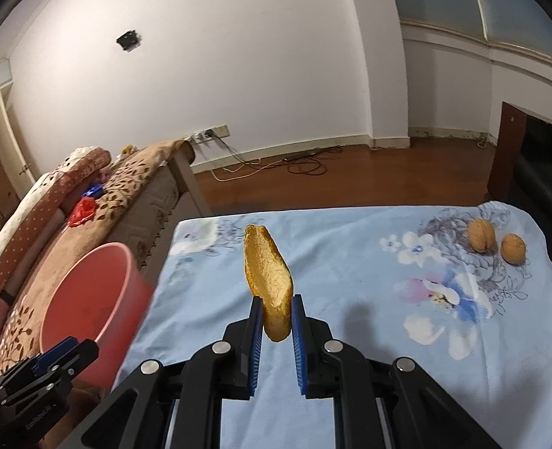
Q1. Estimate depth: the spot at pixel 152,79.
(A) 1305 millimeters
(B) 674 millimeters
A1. A

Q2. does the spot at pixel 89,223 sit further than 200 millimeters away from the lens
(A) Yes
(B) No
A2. A

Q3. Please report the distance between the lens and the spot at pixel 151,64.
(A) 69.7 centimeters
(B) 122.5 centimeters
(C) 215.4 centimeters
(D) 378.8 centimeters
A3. B

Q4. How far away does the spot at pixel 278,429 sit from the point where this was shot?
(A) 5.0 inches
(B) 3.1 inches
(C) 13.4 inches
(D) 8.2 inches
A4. A

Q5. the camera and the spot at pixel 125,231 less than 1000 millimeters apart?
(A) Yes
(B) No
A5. A

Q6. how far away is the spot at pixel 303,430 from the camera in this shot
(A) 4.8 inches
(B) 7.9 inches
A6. A

